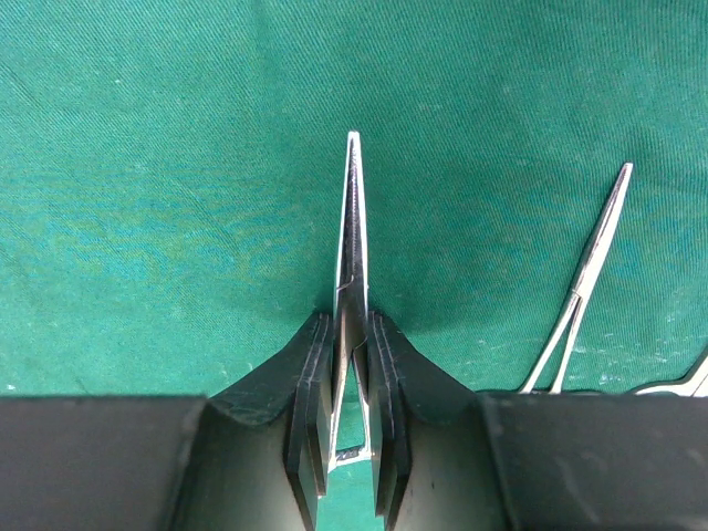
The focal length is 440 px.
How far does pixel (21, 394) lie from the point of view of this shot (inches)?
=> ~6.6 inches
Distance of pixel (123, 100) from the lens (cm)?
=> ~10.1 centimeters
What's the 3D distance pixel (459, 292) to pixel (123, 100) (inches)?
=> ~4.2 inches
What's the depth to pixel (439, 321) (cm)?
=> ~14.6 centimeters
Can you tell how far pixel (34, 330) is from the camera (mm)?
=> ~147 millimeters
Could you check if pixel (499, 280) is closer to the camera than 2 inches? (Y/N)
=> N
